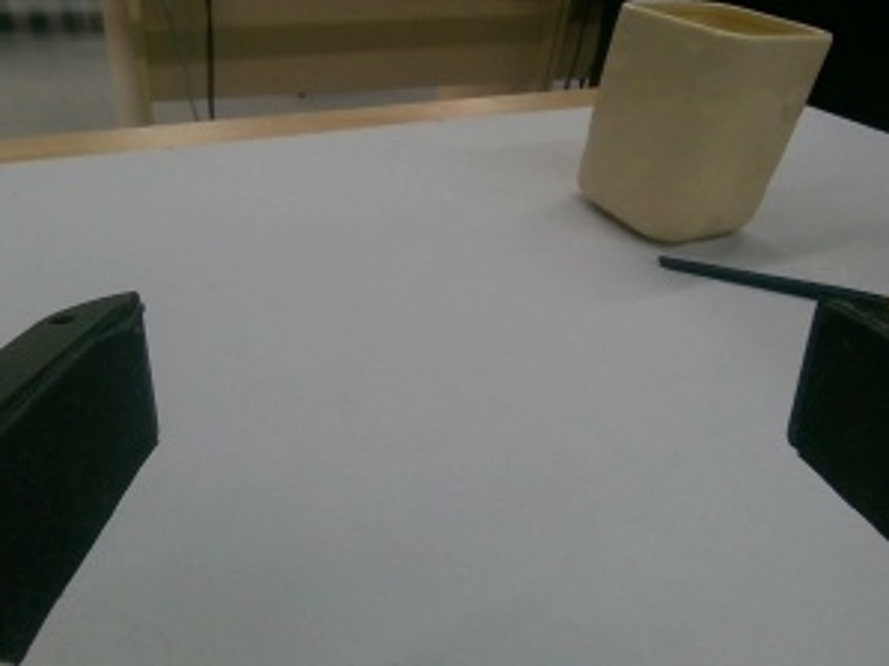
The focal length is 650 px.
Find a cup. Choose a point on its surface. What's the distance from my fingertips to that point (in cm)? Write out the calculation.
Where the fingertips would meet: pixel (462, 321), depth ≈ 11.2 cm
Cup: pixel (712, 63), depth ≈ 30.0 cm
Forward = object depth − fingertip depth = 30.0 − 11.2 = 18.8 cm
Right of the fingertips ≈ 13.4 cm
Down from the fingertips ≈ -11.7 cm
Total distance = √(forward² + right² + down²) = √(18.8² + 13.4² + (-11.7)²) = 25.9 cm
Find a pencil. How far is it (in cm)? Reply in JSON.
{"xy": [786, 286], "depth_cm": 32.6}
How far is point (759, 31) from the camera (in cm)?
34.9
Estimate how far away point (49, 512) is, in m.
0.068
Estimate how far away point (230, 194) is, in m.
0.361
